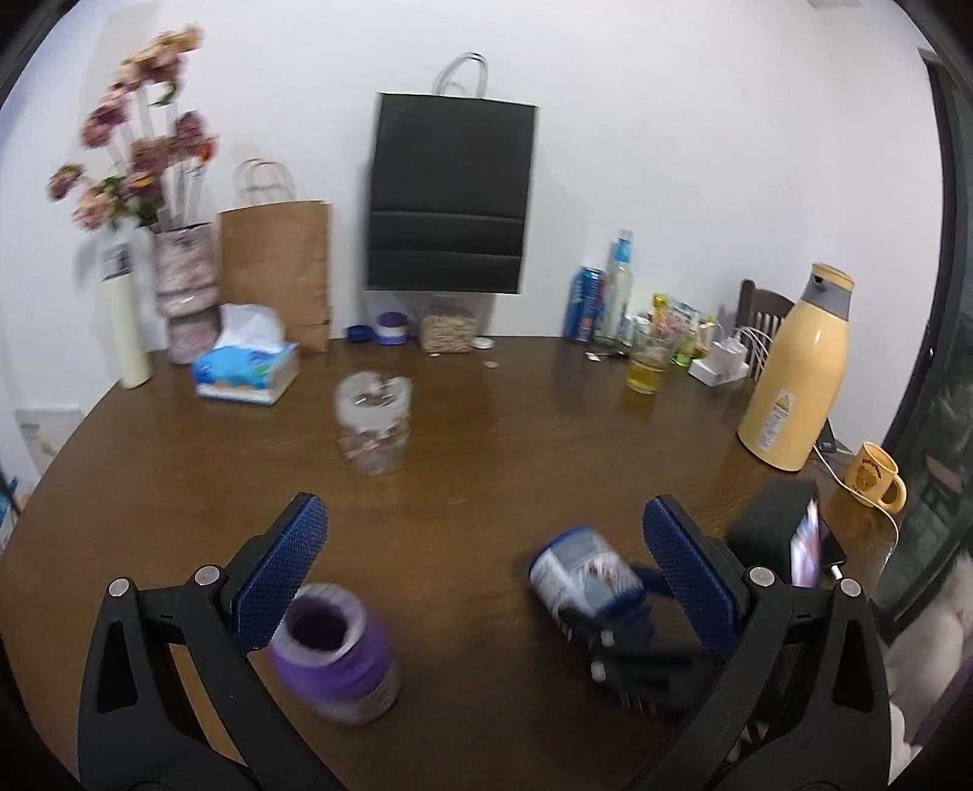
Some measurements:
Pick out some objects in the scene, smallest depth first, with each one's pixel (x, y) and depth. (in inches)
purple tape roll: [328, 672]; 4.7 in
clear plastic cup: [373, 412]; 12.7 in
blue tissue pack: [232, 373]; 16.5 in
flower vase: [186, 288]; 17.9 in
brown paper bag: [275, 255]; 21.0 in
glass of yellow liquid: [653, 348]; 23.6 in
white bottle: [619, 278]; 29.9 in
blue can: [585, 298]; 30.0 in

